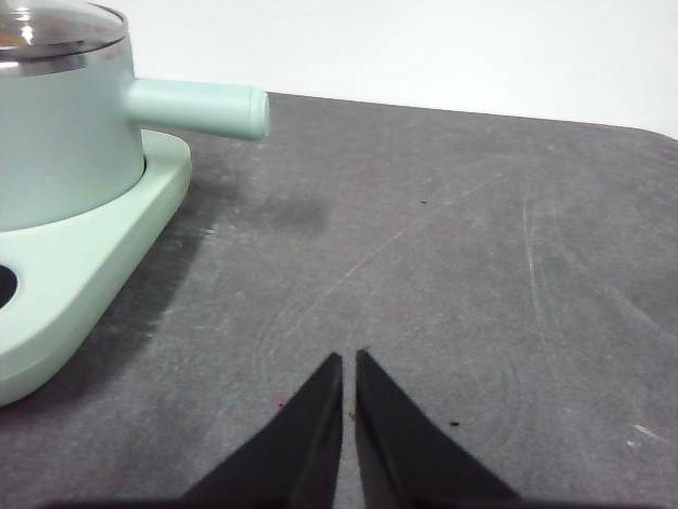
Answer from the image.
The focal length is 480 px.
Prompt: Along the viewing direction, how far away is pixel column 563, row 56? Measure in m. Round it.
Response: 0.65 m.

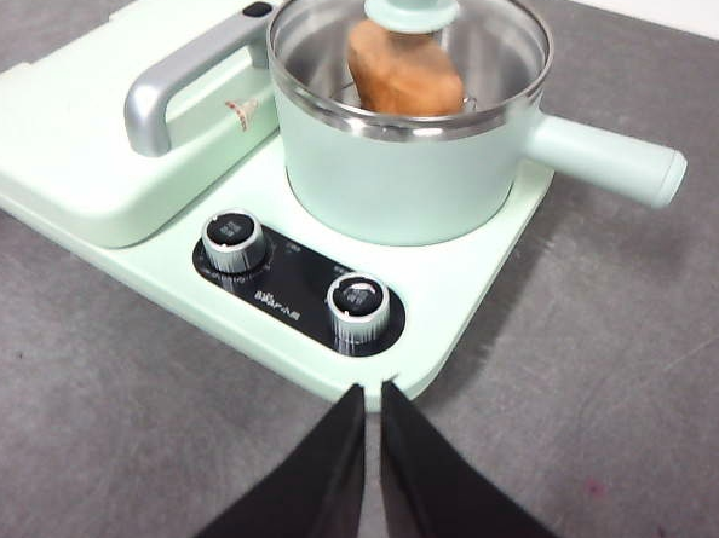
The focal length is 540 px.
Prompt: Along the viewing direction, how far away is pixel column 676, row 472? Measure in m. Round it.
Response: 0.30 m.

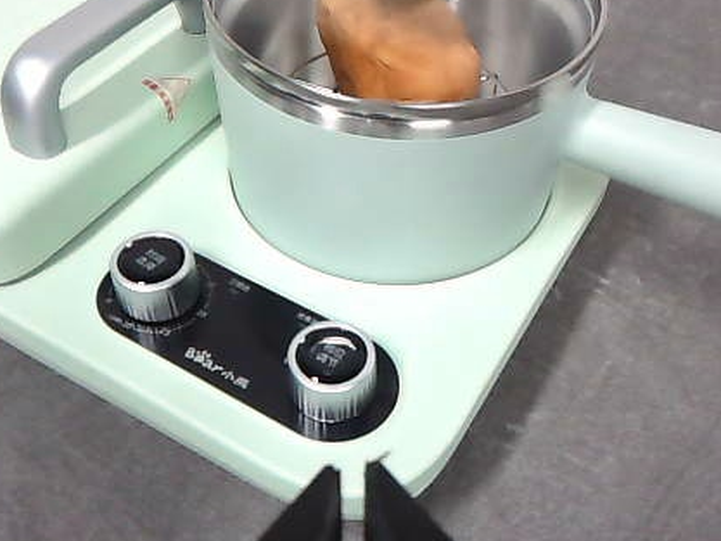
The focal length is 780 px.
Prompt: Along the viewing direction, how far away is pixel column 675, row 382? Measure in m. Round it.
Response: 0.37 m.

